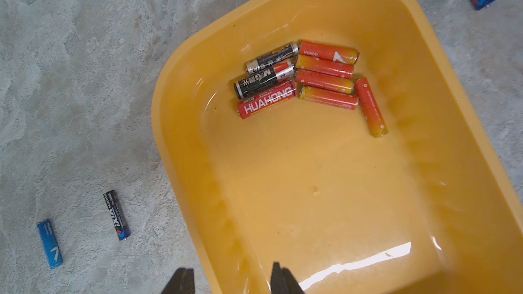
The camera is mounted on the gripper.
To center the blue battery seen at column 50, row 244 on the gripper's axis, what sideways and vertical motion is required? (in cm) 17.1 centimetres to the left; 10.4 centimetres down.
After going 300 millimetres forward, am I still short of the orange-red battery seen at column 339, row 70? Nope.
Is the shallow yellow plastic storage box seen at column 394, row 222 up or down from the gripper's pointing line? Down.
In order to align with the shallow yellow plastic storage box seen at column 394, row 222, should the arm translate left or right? Right.
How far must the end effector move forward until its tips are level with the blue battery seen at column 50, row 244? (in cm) 10.1 centimetres.
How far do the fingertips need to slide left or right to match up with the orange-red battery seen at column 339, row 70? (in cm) 7.9 centimetres to the right.
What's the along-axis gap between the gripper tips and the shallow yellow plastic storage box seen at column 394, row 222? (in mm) 76 millimetres.
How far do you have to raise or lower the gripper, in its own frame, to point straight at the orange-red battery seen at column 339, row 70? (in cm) 4.1 centimetres up.
